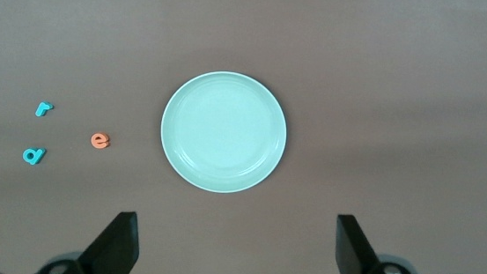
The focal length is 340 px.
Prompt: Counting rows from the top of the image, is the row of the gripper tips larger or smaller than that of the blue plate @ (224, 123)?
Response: larger

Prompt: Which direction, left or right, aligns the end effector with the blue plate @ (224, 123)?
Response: left

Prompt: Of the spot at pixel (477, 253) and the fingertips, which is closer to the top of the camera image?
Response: the fingertips

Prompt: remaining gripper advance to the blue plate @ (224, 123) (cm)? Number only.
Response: 39.5

